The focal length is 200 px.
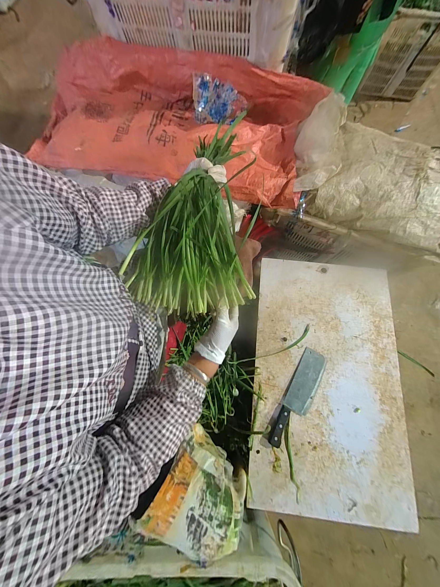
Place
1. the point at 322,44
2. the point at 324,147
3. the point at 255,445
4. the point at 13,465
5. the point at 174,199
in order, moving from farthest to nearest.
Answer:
1. the point at 322,44
2. the point at 324,147
3. the point at 255,445
4. the point at 174,199
5. the point at 13,465

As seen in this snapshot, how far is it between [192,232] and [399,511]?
785mm

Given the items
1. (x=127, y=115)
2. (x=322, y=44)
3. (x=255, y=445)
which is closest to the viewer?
(x=255, y=445)

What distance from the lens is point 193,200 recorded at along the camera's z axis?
1.311 ft

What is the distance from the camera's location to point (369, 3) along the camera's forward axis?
24.80 inches

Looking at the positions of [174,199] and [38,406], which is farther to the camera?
[174,199]

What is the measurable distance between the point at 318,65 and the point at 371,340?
1159mm

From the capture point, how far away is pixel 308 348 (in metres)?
0.592

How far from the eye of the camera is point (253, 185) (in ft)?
1.987

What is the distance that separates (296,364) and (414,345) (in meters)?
0.730

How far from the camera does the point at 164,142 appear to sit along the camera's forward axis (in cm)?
62.2

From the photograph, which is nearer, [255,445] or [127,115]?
[255,445]

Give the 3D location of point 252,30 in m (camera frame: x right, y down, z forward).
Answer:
(0.093, -0.743, 0.571)

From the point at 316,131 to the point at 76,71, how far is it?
881 millimetres

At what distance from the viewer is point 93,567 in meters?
0.432

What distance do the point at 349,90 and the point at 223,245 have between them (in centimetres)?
115.4

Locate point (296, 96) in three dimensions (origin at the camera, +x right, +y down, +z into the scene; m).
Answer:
(0.262, -0.673, 0.690)

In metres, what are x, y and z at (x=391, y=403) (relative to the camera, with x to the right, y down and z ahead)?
(0.460, 0.295, 0.542)

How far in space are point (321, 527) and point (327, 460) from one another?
0.431 metres

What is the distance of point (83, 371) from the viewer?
0.216m

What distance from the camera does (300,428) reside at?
0.530 metres

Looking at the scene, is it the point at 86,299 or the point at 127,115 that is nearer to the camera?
the point at 86,299

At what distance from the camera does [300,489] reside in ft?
1.610
